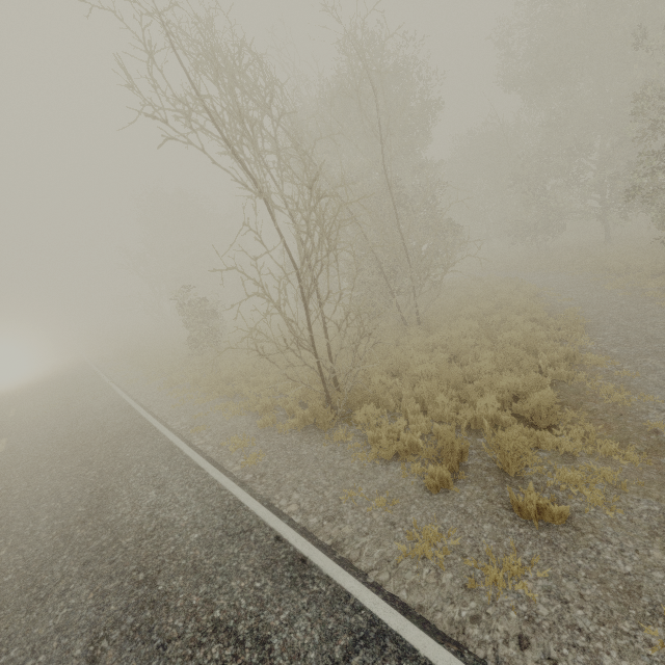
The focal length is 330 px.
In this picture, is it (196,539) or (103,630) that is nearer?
(103,630)

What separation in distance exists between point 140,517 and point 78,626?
5.85 feet

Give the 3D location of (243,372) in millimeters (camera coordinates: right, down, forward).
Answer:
(-3269, 1472, 12234)

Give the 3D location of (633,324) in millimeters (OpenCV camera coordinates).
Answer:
(9019, -234, 9969)

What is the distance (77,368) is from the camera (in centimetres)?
2231

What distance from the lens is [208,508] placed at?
560cm

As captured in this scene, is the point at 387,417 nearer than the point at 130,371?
Yes

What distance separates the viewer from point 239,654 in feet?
10.9

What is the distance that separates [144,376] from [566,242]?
111ft

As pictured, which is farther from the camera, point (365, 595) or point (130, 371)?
point (130, 371)

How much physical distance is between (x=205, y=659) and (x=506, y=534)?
3.63m

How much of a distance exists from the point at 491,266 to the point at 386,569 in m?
26.4

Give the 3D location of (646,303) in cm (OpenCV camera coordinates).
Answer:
(1077, -98, 1139)

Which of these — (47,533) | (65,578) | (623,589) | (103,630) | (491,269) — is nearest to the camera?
(623,589)

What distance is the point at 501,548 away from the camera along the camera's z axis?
13.1 ft

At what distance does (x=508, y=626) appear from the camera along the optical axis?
3230mm

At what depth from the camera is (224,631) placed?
3559 mm

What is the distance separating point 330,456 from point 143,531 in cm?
333

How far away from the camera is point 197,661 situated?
10.9 feet

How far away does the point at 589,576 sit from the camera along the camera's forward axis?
3502mm

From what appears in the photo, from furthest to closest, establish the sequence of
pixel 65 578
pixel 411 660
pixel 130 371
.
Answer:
pixel 130 371
pixel 65 578
pixel 411 660
